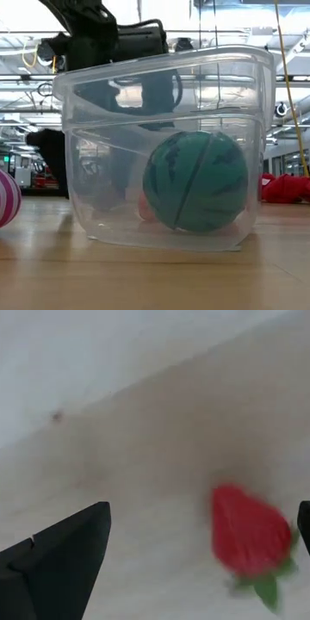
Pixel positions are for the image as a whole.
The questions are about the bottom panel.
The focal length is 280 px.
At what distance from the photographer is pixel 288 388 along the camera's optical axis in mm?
108

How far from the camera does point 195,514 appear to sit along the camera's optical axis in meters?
0.12

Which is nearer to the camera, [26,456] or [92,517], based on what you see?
[92,517]

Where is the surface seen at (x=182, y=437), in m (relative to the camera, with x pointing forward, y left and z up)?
(0.115, -0.011, 0.011)

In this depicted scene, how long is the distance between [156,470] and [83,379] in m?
0.04

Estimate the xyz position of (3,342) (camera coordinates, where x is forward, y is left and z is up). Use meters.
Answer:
(0.105, 0.054, 0.044)

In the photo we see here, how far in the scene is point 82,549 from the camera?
8.5 cm

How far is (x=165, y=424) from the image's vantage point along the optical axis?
0.11 m

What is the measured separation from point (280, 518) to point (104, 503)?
66 millimetres

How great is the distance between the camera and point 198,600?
0.14m

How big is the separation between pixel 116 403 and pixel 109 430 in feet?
0.04

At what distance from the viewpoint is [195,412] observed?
11.1 centimetres

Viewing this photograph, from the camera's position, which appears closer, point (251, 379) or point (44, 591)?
point (44, 591)

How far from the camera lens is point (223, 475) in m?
0.12

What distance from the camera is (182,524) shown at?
4.97 inches

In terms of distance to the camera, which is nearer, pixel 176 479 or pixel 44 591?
pixel 44 591

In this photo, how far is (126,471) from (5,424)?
0.05m

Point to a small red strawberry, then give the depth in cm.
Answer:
(250, 537), 10.1 cm
